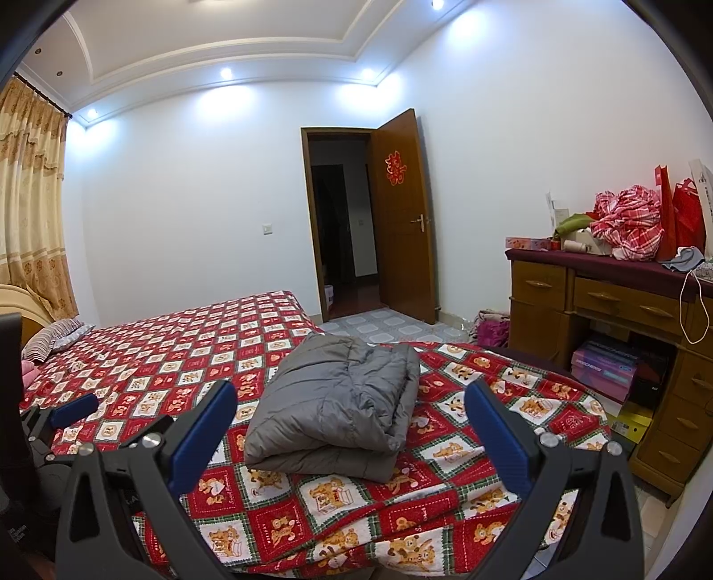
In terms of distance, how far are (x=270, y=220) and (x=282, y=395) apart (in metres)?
2.49

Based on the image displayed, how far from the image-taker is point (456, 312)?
2.25m

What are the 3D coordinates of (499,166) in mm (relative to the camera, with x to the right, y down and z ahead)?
(978, -903, 1435)

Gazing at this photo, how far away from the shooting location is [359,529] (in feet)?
0.68

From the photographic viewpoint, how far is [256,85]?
2.12m

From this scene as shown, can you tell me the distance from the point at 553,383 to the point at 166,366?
107.9cm

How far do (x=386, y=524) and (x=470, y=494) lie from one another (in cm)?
9.7

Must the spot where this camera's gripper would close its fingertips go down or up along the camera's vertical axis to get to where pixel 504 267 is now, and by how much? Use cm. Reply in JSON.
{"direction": "up", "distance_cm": 29.3}

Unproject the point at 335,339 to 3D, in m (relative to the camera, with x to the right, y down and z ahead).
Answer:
(-0.024, 0.057, 0.445)

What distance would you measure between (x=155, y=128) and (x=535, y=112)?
325.5 centimetres

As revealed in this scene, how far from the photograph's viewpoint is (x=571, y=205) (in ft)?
3.37

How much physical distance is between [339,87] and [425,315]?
2.76m

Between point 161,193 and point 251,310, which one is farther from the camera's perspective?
point 161,193

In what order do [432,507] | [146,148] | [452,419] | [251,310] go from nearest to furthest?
1. [432,507]
2. [452,419]
3. [251,310]
4. [146,148]

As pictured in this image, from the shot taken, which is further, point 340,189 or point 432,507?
point 340,189

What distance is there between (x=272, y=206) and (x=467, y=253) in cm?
184.2

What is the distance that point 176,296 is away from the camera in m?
2.29

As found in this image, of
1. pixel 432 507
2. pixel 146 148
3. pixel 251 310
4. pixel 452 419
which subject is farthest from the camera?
pixel 146 148

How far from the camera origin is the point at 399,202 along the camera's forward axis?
8.425 feet

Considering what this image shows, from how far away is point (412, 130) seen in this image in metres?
2.08

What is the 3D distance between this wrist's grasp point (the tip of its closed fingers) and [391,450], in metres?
0.20

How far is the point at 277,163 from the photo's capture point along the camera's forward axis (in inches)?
95.36

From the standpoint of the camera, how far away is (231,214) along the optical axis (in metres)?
2.36

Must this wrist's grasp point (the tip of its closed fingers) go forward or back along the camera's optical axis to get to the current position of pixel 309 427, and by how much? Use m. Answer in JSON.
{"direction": "forward", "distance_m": 0.139}

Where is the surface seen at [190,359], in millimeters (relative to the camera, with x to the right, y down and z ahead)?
(-549, 188, 815)

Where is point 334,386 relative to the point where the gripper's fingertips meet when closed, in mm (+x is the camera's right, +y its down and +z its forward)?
(-20, 65, 200)
